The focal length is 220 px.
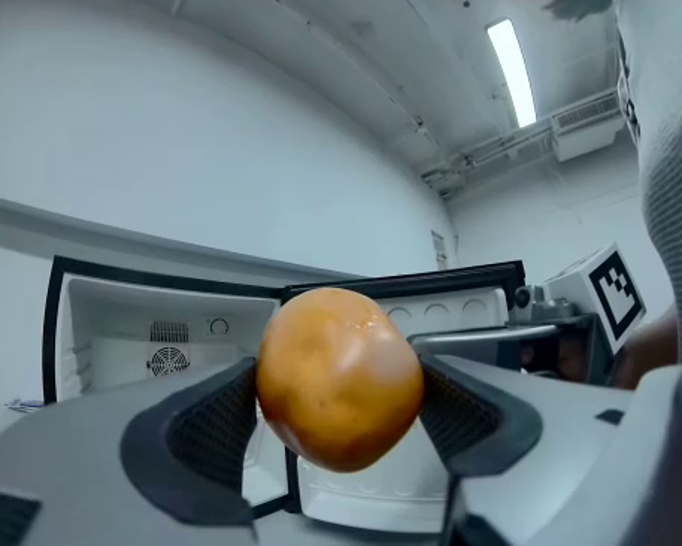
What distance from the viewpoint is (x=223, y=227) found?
0.974 metres

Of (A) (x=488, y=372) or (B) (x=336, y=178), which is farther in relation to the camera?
(B) (x=336, y=178)

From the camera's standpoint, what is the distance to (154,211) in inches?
29.97

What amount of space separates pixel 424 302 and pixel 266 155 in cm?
125.9

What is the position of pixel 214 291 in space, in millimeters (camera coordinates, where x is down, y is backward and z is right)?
(36, -364, -221)

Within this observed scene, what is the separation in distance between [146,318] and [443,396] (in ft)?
1.961

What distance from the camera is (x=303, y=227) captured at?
1.303 m

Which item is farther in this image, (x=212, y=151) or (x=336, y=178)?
(x=336, y=178)

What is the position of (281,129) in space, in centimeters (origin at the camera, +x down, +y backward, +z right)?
(-95.6, -128.9, -40.0)

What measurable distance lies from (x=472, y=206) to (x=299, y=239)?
9.299 ft

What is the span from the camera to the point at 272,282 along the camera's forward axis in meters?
1.169

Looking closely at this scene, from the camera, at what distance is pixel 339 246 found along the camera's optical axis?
4.868ft

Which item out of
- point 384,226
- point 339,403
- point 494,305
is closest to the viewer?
point 339,403

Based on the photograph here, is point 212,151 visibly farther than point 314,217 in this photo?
No

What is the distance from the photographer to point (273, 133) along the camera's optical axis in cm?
124.5

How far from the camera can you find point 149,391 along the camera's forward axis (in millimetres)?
47

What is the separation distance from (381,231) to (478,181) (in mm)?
2172

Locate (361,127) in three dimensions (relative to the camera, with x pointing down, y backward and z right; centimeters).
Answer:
(-145.9, -198.0, 21.9)

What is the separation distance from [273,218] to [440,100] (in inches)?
81.29

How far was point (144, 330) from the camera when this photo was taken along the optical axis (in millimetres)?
412

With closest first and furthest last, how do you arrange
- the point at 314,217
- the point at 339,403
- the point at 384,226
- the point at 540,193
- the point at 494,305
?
the point at 339,403 → the point at 494,305 → the point at 314,217 → the point at 384,226 → the point at 540,193

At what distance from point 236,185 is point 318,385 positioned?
1211 millimetres

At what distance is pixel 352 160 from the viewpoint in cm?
176.0
